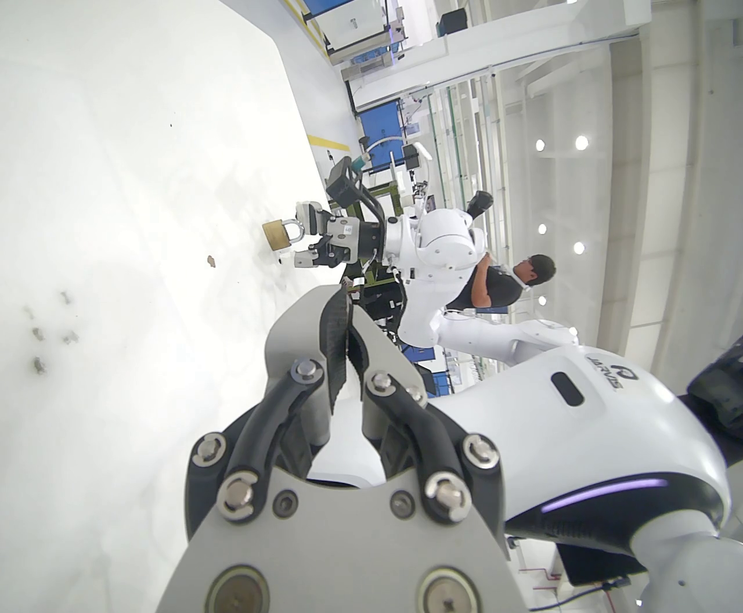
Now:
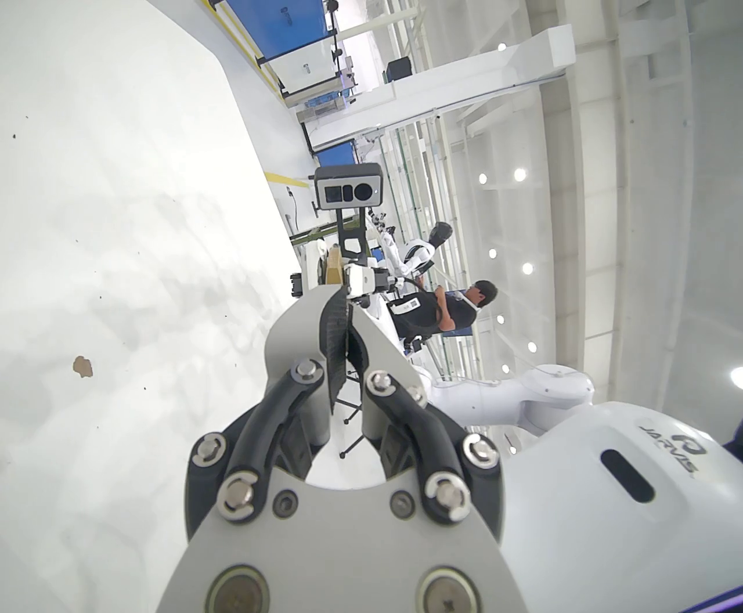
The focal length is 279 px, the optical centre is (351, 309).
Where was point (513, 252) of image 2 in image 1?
[565, 228]
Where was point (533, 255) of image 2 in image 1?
[586, 233]
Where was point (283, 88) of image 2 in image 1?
[329, 44]
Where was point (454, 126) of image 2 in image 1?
[513, 85]
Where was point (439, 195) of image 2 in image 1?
[488, 162]
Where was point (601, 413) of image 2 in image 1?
[564, 350]
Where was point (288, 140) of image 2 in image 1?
[331, 100]
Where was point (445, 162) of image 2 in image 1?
[498, 125]
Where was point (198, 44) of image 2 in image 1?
[258, 30]
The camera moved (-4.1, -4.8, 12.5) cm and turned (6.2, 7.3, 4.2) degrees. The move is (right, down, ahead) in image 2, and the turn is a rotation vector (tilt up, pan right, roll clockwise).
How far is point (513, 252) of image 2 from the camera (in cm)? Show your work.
In image 1: (565, 228)
Lens distortion: too large to triangulate
Depth ≈ 483.3 cm
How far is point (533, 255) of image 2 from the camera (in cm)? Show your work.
In image 1: (586, 233)
Lens distortion: too large to triangulate
Depth ≈ 448.9 cm
